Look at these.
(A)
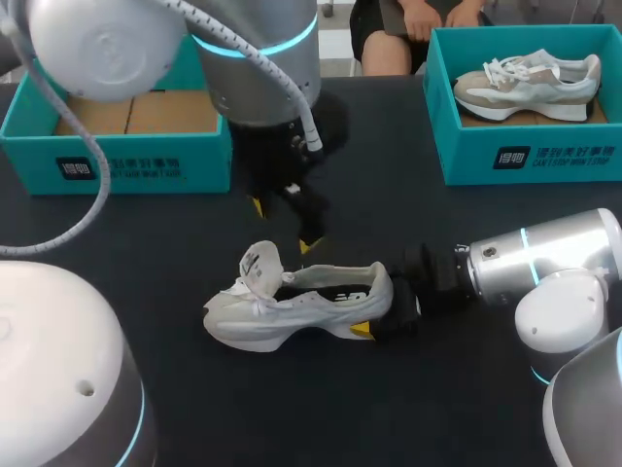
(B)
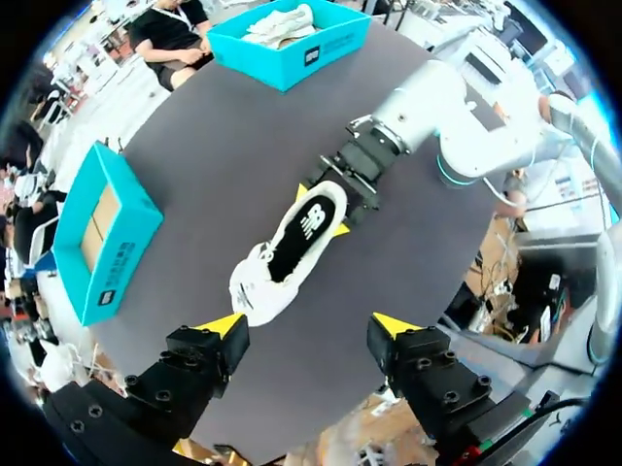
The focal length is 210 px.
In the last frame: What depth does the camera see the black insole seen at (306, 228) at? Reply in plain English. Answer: I'd estimate 357 millimeters.
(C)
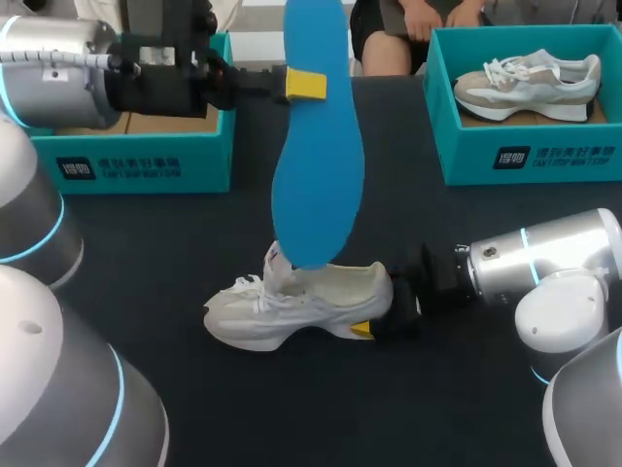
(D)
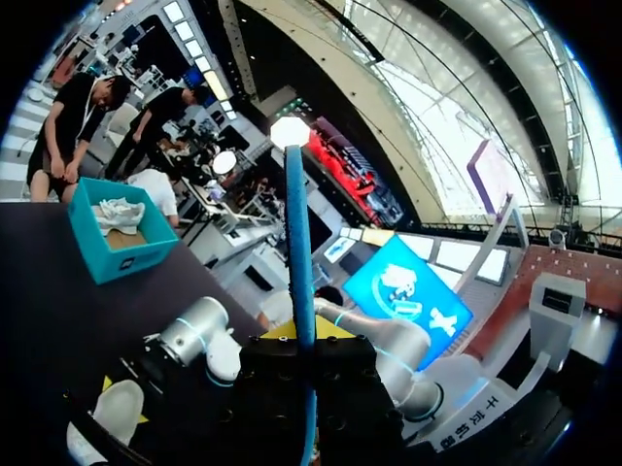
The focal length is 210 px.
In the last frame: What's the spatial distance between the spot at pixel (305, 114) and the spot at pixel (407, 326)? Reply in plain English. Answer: About 6553 millimeters.
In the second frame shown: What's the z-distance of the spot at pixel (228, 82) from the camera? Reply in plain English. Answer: I'd estimate 415 millimeters.
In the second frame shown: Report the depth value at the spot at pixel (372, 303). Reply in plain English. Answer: The camera is 392 millimeters from the spot at pixel (372, 303).
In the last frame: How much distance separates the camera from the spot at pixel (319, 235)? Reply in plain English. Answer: Approximately 7011 millimeters.
